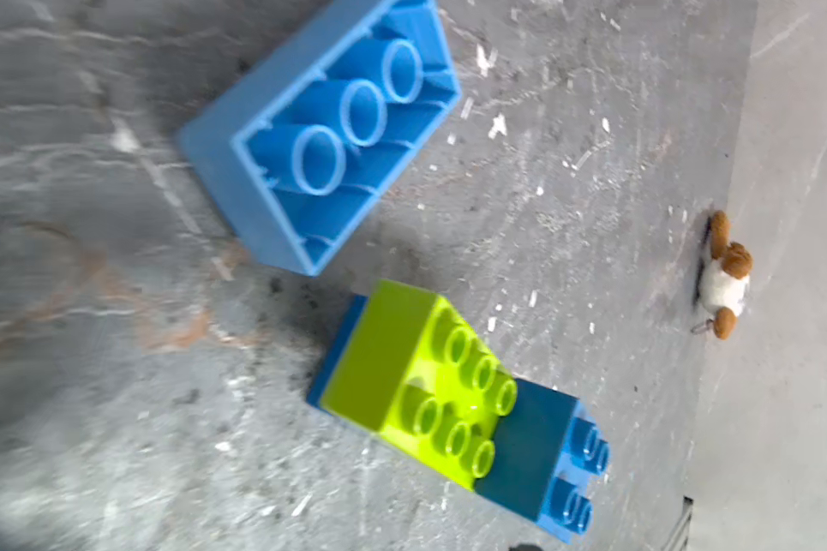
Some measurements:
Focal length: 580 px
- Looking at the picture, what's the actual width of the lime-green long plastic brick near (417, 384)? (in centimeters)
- Something like 3.0 cm.
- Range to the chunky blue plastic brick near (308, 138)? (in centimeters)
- Its depth is about 11.2 cm.
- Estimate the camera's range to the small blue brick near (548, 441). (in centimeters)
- It's 15.0 cm away.
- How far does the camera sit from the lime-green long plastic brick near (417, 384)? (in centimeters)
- The camera is 12.6 cm from the lime-green long plastic brick near (417, 384).
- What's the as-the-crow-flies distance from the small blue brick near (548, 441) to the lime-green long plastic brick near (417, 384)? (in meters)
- That's roughly 0.046 m.
